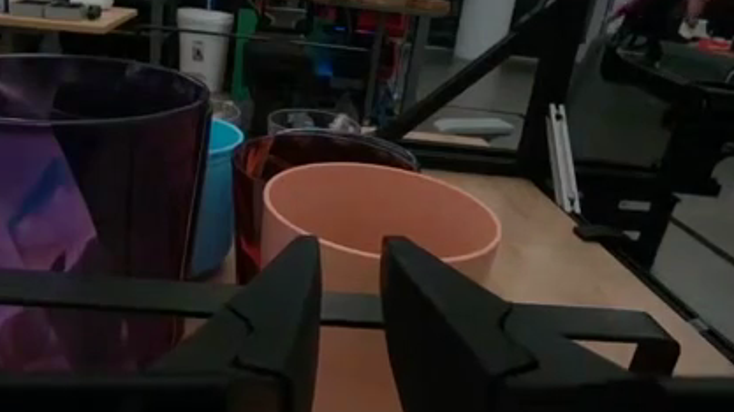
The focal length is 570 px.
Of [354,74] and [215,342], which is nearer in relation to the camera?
[215,342]

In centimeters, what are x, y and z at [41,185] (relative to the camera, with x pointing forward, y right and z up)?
(14.0, -8.5, 0.5)

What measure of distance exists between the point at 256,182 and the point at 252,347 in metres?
0.184

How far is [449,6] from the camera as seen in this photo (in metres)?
2.553

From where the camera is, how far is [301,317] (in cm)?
7.3

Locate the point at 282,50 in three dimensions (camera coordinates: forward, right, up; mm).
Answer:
(701, -107, 196)

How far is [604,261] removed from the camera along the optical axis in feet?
1.992

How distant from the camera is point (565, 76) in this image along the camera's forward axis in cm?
76.4

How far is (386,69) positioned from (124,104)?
344.0 cm

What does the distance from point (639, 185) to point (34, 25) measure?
2.184 metres

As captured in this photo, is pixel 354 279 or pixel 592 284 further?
pixel 592 284

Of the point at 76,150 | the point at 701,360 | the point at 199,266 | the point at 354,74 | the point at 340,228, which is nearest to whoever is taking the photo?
the point at 76,150

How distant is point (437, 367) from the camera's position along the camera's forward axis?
78mm

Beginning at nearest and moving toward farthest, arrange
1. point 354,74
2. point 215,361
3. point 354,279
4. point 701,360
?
point 215,361
point 354,279
point 701,360
point 354,74

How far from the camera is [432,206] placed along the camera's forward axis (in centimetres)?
22.1

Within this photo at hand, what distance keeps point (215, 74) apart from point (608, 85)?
424.7 cm

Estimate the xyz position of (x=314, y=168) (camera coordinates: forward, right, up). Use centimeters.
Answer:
(21.6, -2.0, 1.5)

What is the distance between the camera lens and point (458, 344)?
70mm

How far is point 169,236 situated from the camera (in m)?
0.174

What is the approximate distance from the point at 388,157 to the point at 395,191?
2.83 inches

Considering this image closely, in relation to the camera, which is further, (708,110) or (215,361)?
(708,110)

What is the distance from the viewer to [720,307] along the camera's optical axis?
8.051ft
